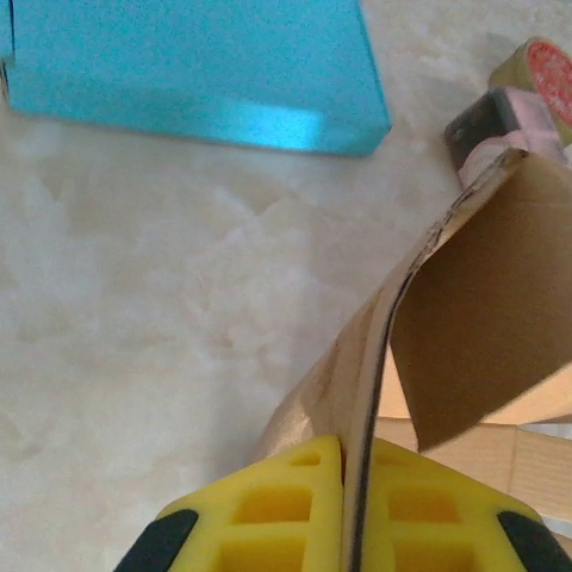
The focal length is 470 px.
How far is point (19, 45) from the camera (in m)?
0.19
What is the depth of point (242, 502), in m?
0.07
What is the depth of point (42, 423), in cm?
17.9
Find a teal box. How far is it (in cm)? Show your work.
Pixel: (248, 72)
Edges: (2, 77), (378, 77)
Span in the image = 378 - 2 = 376 px
Physical span ~ 19.8 cm
Depth = focal length * physical span / span in the image = 470 * 19.8 / 376 = 24.8 cm
